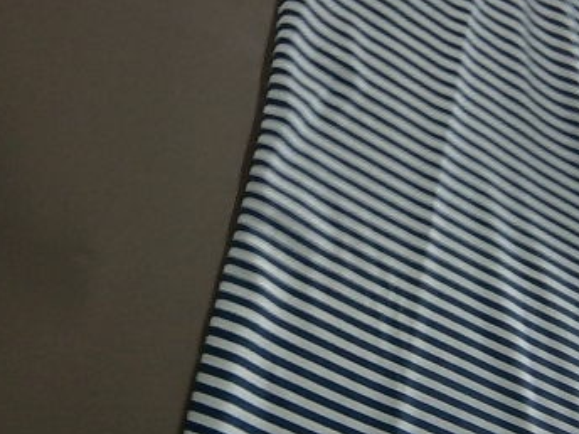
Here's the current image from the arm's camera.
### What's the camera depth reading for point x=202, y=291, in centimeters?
Maybe 27 centimeters.

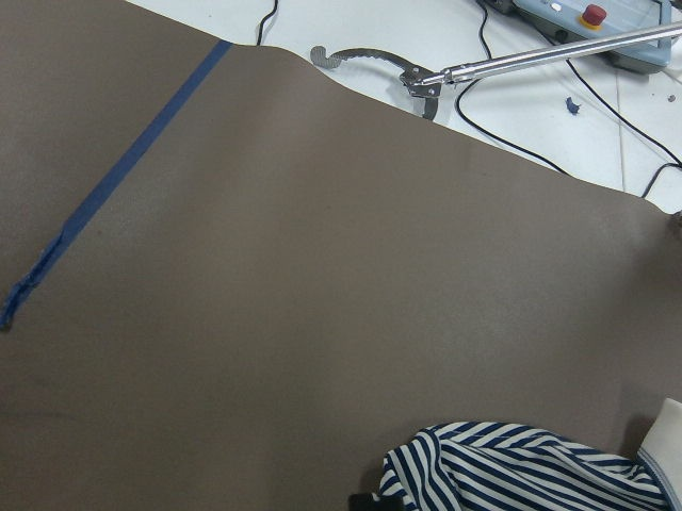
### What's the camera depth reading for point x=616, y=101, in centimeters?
Maybe 65 centimeters.

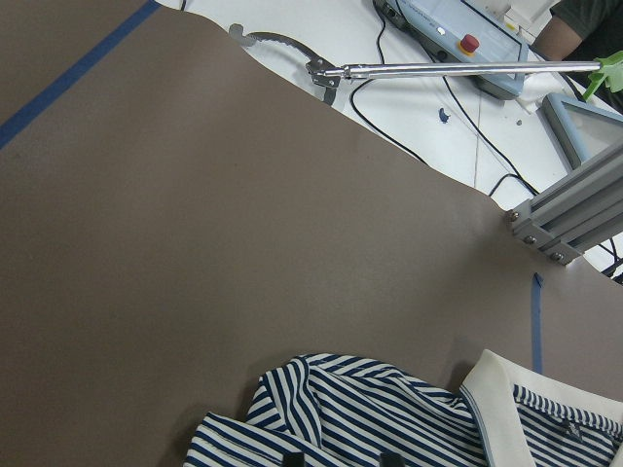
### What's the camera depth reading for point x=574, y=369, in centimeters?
Maybe 37 centimeters.

